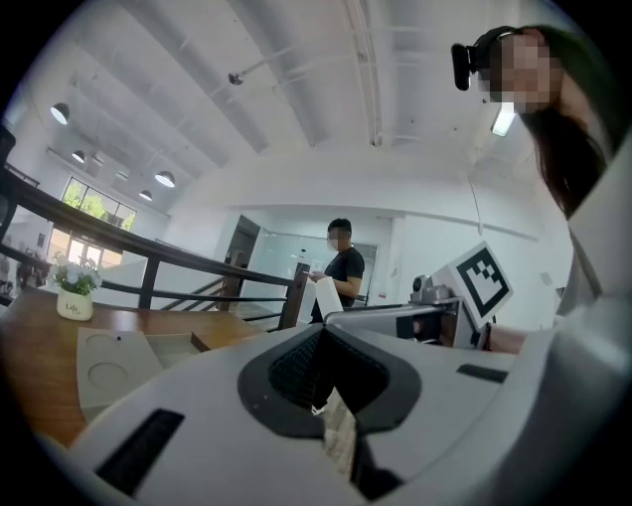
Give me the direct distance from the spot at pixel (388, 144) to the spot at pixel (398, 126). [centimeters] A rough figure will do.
34 cm
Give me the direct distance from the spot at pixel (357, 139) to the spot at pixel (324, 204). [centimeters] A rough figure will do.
147 cm
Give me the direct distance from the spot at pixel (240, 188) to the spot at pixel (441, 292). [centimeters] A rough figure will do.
352 cm
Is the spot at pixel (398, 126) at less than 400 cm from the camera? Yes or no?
Yes
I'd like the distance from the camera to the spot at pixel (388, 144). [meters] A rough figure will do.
1.98 m
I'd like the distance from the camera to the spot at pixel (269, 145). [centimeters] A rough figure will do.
290 cm
